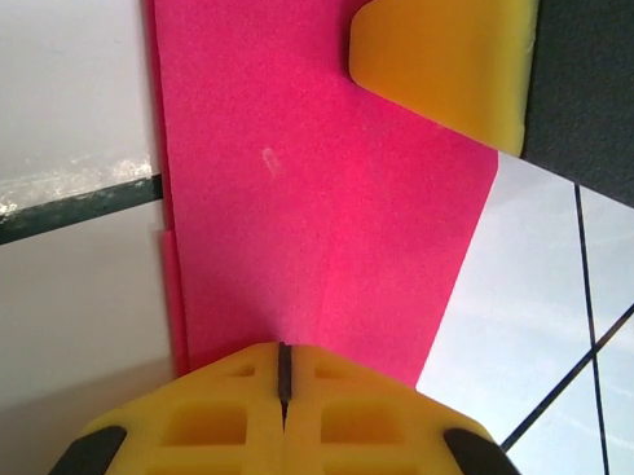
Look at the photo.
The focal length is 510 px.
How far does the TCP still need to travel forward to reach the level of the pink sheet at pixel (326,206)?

about 2.2 cm

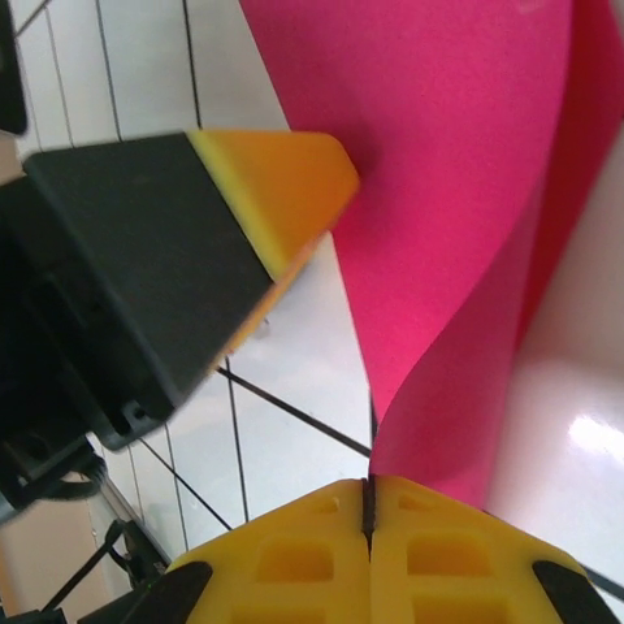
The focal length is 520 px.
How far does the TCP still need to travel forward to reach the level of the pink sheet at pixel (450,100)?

about 5.3 cm

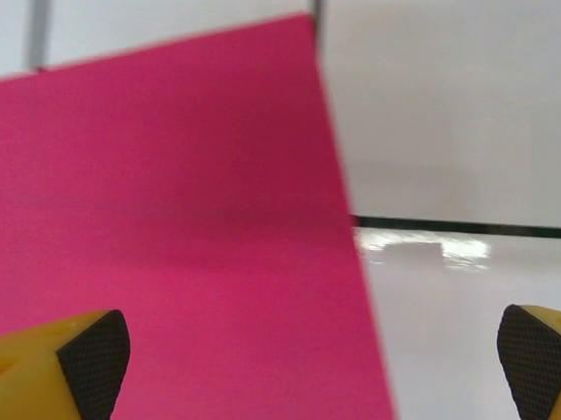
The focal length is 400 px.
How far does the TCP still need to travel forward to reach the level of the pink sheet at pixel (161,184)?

about 5.6 cm

